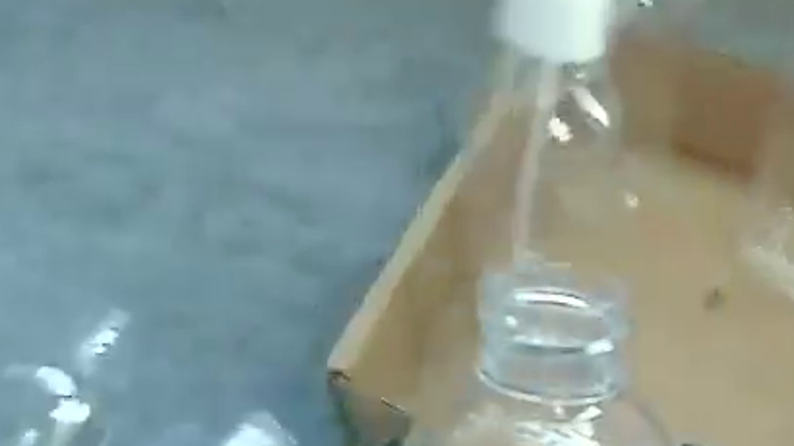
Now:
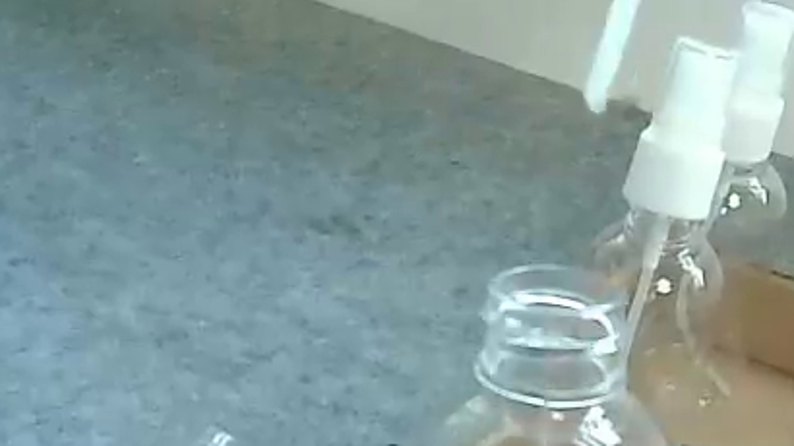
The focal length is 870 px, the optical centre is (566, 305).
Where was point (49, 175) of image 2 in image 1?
out of view
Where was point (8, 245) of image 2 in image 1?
out of view
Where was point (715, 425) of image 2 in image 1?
[637, 231]
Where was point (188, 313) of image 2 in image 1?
[49, 142]
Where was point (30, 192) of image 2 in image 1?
out of view
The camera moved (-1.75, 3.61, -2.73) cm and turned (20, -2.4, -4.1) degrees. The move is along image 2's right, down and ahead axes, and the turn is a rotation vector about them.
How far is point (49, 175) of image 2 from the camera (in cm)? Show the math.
Match in image 1: out of view, so can't triangulate
Depth by eye ~ 39.8 cm
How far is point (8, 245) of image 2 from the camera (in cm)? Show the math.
Match in image 1: out of view, so can't triangulate
Depth by eye ~ 35.6 cm
